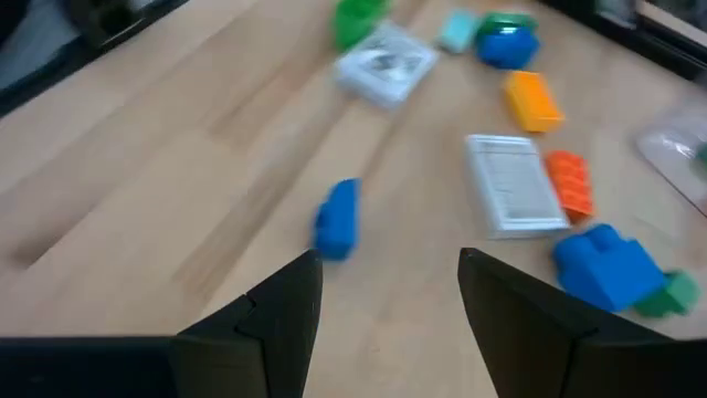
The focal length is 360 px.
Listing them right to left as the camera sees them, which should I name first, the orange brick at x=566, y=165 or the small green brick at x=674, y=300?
The small green brick.
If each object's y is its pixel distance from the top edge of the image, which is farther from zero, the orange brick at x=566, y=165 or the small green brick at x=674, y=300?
The small green brick.
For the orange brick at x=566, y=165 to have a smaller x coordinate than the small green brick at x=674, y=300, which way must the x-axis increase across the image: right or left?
Right.
